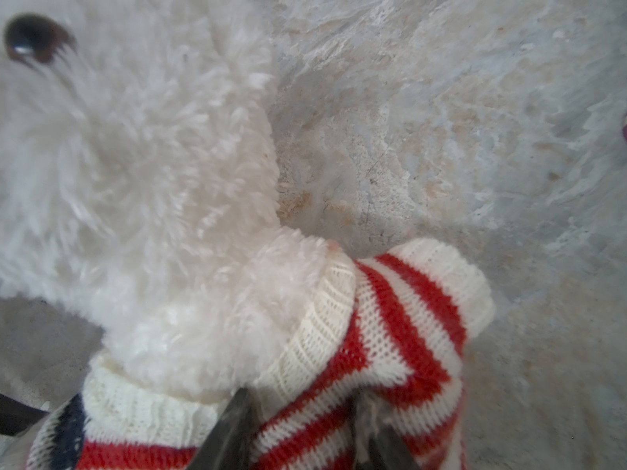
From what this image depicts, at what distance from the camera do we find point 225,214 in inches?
3.29

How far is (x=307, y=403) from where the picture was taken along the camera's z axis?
74 millimetres

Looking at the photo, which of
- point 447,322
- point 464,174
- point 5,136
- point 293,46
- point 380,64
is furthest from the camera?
point 293,46

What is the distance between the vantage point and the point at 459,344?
82 mm

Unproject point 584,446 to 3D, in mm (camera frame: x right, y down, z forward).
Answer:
(107, 78, 106)

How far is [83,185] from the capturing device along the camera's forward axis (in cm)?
6.3

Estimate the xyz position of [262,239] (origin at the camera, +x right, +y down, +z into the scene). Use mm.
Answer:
(-18, 2, 91)

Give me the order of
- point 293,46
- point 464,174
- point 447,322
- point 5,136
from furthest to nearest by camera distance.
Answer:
point 293,46 > point 464,174 > point 447,322 > point 5,136

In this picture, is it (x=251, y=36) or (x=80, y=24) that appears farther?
(x=251, y=36)

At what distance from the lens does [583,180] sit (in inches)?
5.53

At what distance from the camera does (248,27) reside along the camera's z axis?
9.2 cm

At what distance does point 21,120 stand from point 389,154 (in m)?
0.165

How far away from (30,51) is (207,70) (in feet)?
0.134

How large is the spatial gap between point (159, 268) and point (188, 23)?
68 mm

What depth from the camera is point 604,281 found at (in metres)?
0.124

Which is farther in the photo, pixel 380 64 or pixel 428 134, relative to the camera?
pixel 380 64

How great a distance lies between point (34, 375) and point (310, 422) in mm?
262

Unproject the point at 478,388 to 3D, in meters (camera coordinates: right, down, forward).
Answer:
(0.074, 0.065, 0.120)

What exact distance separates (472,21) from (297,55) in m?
0.126

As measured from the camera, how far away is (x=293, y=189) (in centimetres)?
18.6

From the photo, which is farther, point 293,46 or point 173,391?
point 293,46

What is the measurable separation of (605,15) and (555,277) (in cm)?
14.7

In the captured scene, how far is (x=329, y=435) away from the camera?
0.073 metres
